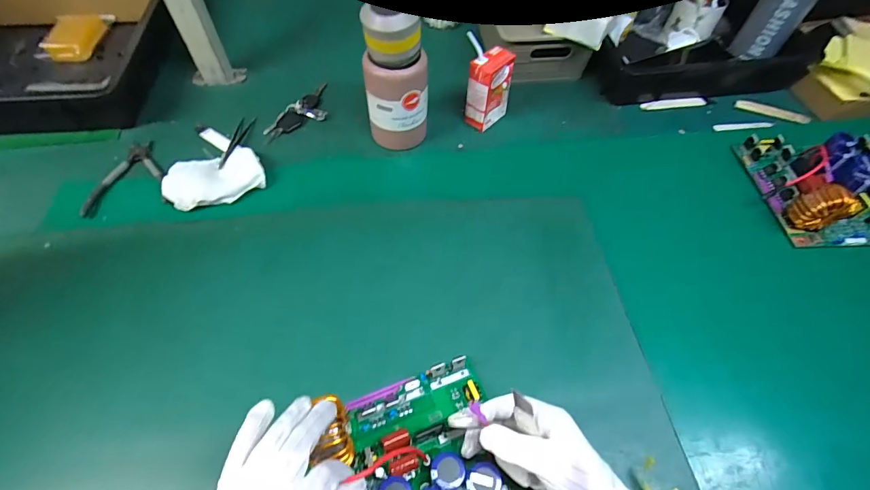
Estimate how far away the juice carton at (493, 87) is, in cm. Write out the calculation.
Endpoints: (474, 34), (472, 127)
Actual size ≈ 14.3 cm
Size in the image = √((474 - 472)² + (127 - 34)²) = 93 px
Focal length ≈ 410 px
Distance = focal length × actual size / size in the image = 410 × 14.3 / 93 = 63.0 cm
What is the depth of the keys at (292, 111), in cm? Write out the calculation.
Endpoints: (266, 142), (327, 84)
Actual size ≈ 13.9 cm
Size in the image = √((327 - 266)² + (142 - 84)²) = 84 px
Distance = focal length × actual size / size in the image = 410 × 13.9 / 84 = 67.8 cm
